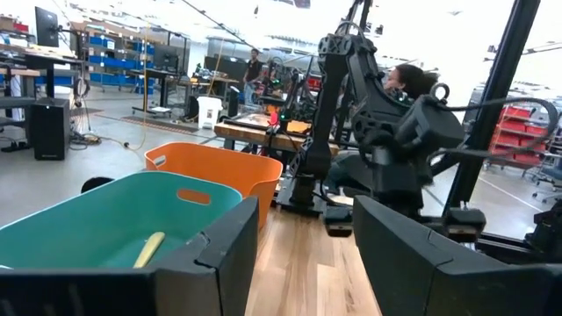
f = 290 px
> From where this photo was taken, how far away is the teal bin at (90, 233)? Tell me briefly.
I'd estimate 0.379 m.
> Which way and how far, horizontally and vertically, to line the fingers up with the teal bin? Reply in plain English.
0.270 m to the left and 0.166 m down, then it's aligned.
